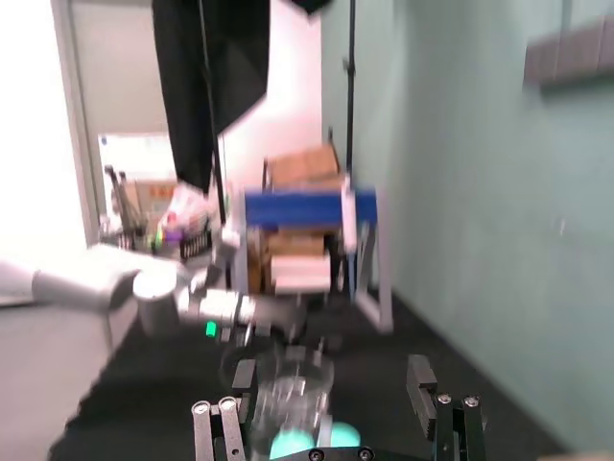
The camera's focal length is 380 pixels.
What is the depth value of the spot at (56,110)?
(A) 1.7 feet
(B) 8.0 feet
(C) 0.8 feet
(D) 3.7 feet
Answer:
B
Give me the range from the camera to the spot at (93,336).
(A) 4.5 feet
(B) 7.1 feet
Answer:
B
Distance of the spot at (56,110) relative to the spot at (117,77)?
(A) 1.5 feet
(B) 0.8 feet
(C) 2.6 feet
Answer:
A
Range to the spot at (117,77)?
(A) 5.2 feet
(B) 3.2 feet
(C) 8.4 feet
Answer:
C
Can you measure the spot at (93,336) to the spot at (442,283)?
(A) 6.5 feet
(B) 3.8 feet
(C) 11.2 feet
(D) 2.2 feet
Answer:
A
depth of the spot at (442,283)
(A) 2.0 feet
(B) 4.1 feet
Answer:
B
